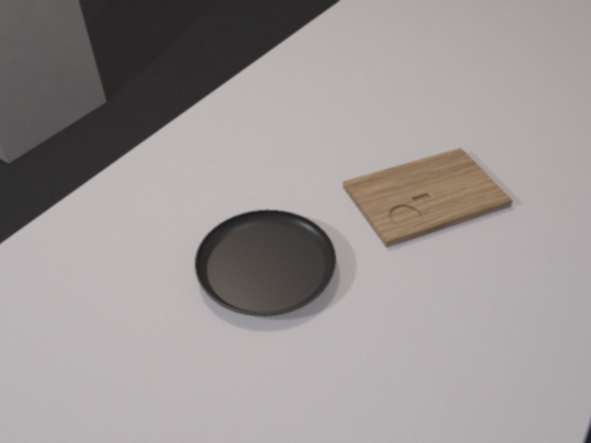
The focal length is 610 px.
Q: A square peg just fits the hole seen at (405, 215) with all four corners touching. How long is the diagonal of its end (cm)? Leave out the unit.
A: 3.5
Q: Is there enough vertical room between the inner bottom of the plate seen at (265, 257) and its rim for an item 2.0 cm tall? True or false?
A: False
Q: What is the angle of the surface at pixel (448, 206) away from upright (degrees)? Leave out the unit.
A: 90
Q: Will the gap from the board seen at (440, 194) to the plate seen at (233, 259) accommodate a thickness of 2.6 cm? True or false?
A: True
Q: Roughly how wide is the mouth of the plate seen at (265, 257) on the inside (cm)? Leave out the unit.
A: 13.7
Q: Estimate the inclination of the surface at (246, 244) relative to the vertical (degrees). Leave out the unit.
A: 90
